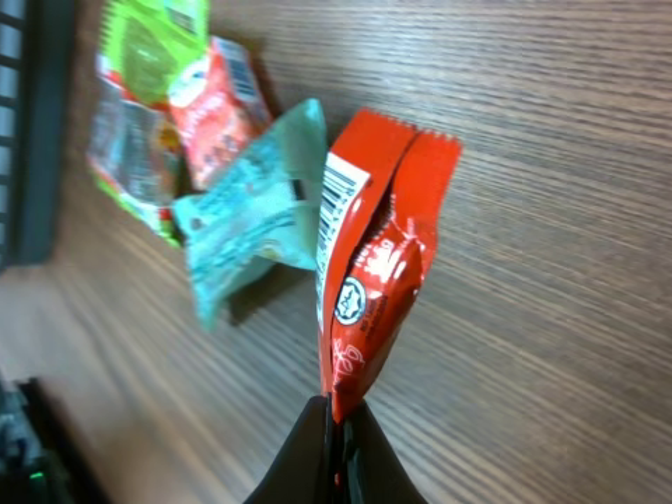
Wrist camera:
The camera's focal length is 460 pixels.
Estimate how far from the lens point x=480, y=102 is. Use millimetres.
From where the picture was taken, point x=480, y=102 is about 181 millimetres away.
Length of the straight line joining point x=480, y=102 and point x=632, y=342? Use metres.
The distance separating point x=480, y=102 and point x=632, y=342 is roughly 0.103 metres.
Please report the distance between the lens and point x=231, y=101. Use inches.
The distance from the camera to point x=231, y=101 is 9.3 inches.
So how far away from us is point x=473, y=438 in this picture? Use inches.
From where the picture was taken, point x=473, y=438 is about 7.0 inches away.
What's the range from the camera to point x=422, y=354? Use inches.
From the viewpoint of this photo, point x=422, y=354 is 7.6 inches away.
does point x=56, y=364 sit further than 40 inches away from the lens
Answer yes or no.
No.
